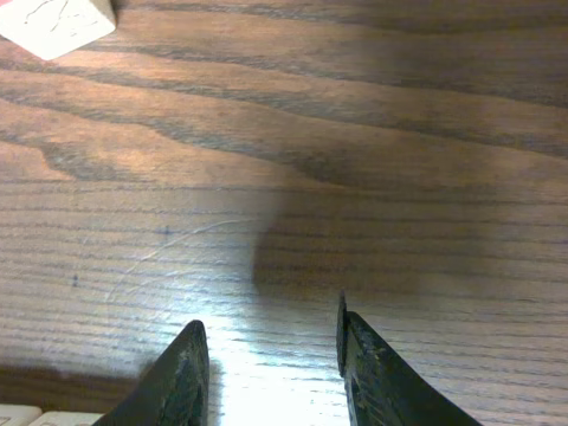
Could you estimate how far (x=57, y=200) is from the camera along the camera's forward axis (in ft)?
0.441

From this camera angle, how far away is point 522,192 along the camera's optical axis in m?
0.121

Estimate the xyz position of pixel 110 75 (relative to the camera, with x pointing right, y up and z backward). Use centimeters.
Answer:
(-6.2, 4.9, -13.3)

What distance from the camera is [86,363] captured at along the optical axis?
0.133m

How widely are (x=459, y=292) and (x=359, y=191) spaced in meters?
0.045

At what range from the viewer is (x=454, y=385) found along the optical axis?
123 millimetres

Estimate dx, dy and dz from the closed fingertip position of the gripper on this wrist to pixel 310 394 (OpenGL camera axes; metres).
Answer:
(0.014, -0.025, -0.031)

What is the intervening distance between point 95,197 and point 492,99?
0.447 feet

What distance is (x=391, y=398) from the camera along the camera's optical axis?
6.2 centimetres

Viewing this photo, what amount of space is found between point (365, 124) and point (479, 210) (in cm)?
4.5

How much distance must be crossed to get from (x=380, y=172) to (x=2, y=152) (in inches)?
5.37

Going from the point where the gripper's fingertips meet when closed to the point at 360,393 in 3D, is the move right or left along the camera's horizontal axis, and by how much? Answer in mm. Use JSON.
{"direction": "right", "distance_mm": 21}

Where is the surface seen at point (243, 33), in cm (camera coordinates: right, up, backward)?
(-1.4, 6.1, -12.9)

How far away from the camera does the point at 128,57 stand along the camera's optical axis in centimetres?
13.3

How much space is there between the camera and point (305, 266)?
0.416ft

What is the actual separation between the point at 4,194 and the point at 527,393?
190 millimetres

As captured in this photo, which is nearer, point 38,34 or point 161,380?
point 161,380

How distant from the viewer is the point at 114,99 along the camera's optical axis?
5.24 inches

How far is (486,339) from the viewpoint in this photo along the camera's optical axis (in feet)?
0.400

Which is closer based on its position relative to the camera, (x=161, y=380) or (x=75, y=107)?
(x=161, y=380)

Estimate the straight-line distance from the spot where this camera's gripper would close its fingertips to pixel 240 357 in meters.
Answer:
0.038

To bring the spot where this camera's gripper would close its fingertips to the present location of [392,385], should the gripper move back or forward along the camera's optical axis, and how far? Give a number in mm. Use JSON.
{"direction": "back", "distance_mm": 31}

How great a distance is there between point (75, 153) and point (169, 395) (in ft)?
0.347

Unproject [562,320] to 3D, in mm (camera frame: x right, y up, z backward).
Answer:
(84, -32, -120)
